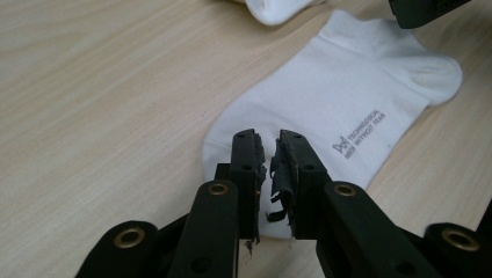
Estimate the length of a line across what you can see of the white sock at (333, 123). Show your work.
Physical size ~ 8.2 cm
Edges: (277, 70), (379, 166)
Size in the image = sqrt((379 - 277)**2 + (166 - 70)**2) = 140 px
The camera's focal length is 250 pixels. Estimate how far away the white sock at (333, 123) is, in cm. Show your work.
Depth = focal length * physical size / size in the image = 250 * 8.2 / 140 = 14.6 cm
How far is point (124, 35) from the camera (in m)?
0.162
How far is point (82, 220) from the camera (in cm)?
11.0
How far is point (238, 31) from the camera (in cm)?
17.3
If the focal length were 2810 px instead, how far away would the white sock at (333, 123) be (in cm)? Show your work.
Depth = focal length * physical size / size in the image = 2810 * 8.2 / 140 = 164.6 cm
